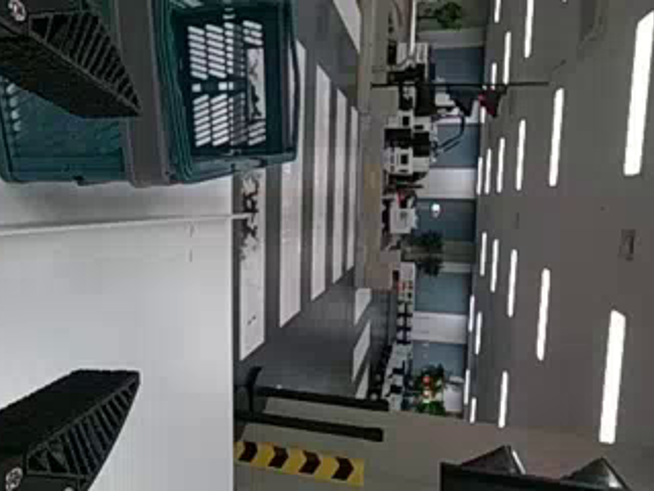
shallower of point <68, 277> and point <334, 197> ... Point <68, 277>
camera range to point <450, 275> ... 12.90 m
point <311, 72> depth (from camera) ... 3.96 m
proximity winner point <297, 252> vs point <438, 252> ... Point <297, 252>
